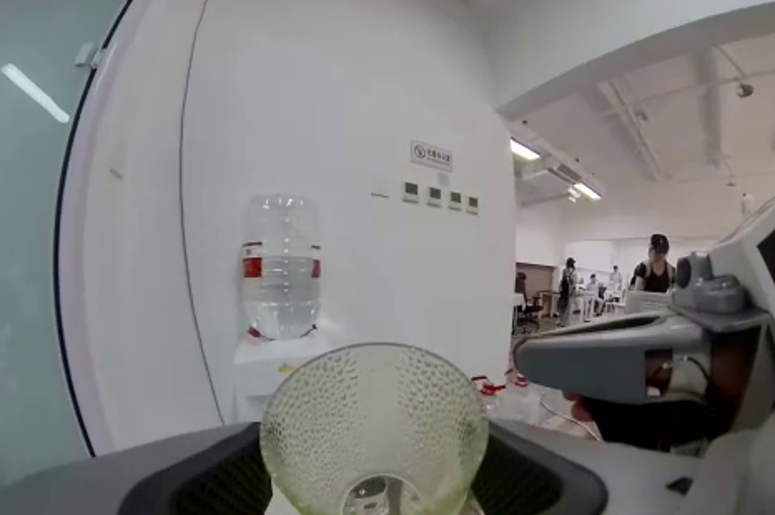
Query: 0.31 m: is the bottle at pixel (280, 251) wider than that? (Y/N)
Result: N
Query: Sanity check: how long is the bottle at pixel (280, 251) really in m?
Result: 0.434 m.
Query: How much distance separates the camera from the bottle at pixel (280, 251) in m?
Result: Somewhere near 0.691 m.
